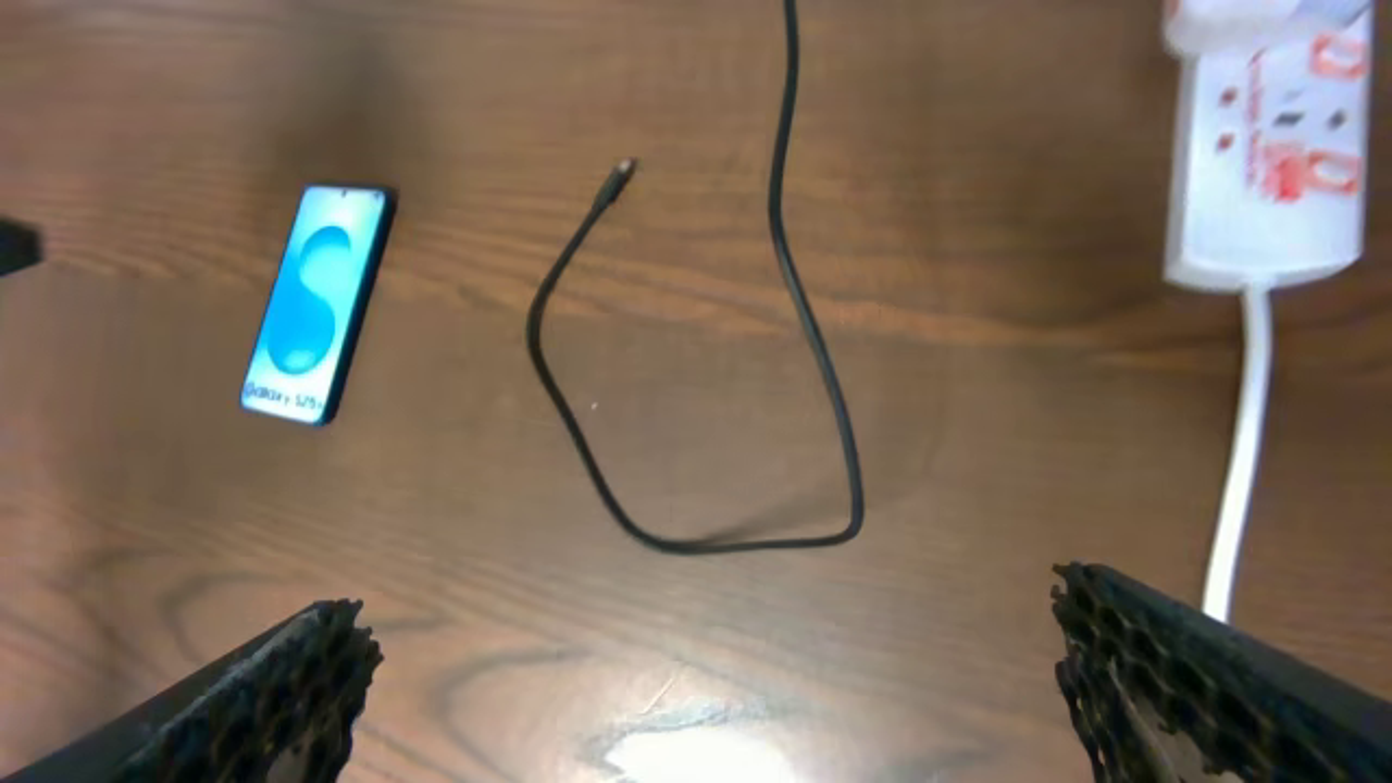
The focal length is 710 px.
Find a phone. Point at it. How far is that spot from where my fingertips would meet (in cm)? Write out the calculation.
Where the fingertips would meet: at (688, 647), depth ~ 9.5 cm
Phone: at (312, 325), depth ~ 44.7 cm
Ahead = object depth - fingertip depth = 44.7 - 9.5 = 35.2 cm
Right of the fingertips ~ -24.0 cm
Down from the fingertips ~ -7.5 cm
Straight-line distance = sqrt(ahead**2 + right**2 + down**2) = sqrt(35.2**2 + (-24.0)**2 + (-7.5)**2) = 43.3 cm
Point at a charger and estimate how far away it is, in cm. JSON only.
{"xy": [1269, 192], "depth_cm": 29.5}
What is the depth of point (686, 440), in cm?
37.2
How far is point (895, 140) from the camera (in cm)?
37.2
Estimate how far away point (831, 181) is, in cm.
37.7
